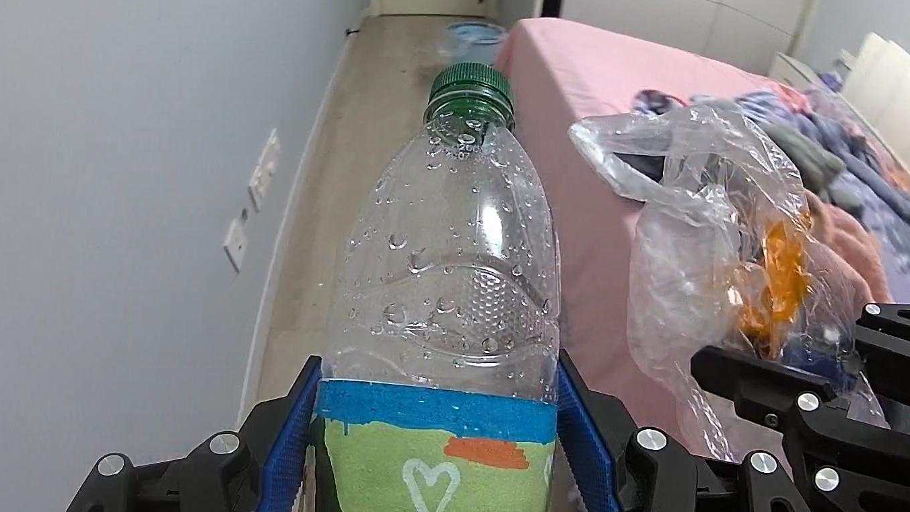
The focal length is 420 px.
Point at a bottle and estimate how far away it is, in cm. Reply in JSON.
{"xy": [445, 356], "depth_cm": 9.0}
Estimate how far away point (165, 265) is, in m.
0.578
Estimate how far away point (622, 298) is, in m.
0.703
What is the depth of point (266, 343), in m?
1.049
